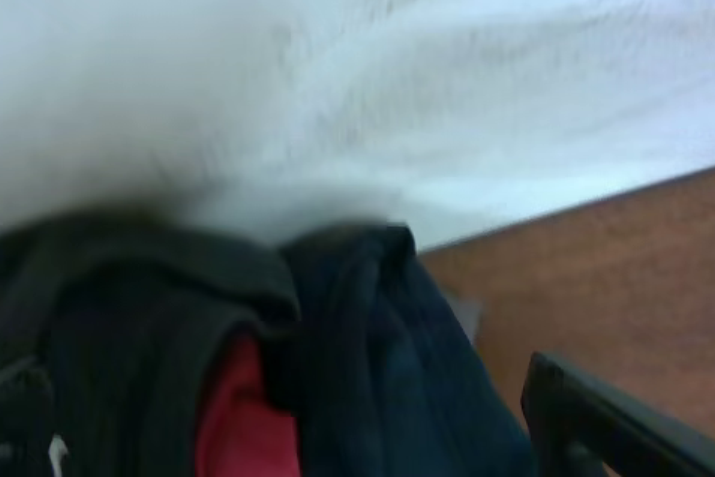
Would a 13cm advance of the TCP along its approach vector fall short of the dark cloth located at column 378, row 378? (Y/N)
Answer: N
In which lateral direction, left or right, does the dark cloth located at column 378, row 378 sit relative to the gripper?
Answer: Right for the dark cloth located at column 378, row 378.
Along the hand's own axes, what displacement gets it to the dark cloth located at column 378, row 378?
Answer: It's 3.2cm right, 6.0cm down and 6.0cm forward.
